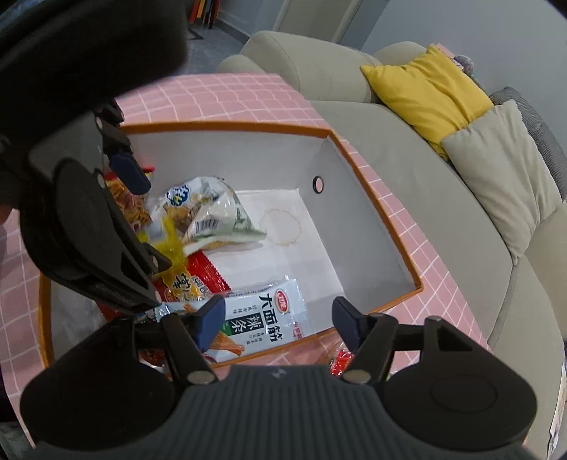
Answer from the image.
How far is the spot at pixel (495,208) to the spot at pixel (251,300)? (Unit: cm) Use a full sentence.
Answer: The segment joining the spot at pixel (495,208) and the spot at pixel (251,300) has a length of 75.3 cm.
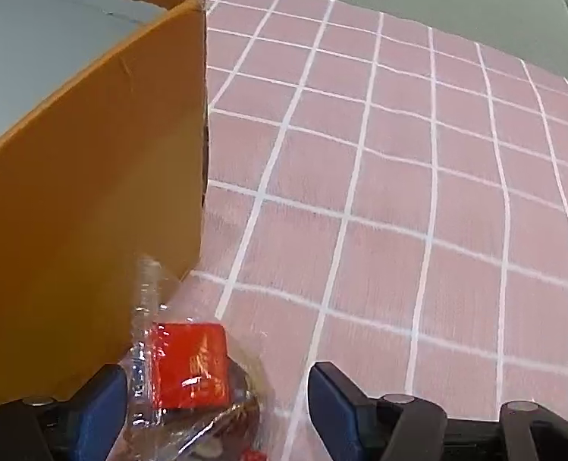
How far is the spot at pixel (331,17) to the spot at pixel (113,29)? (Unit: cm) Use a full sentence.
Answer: The segment joining the spot at pixel (331,17) and the spot at pixel (113,29) has a length of 25.1 cm.
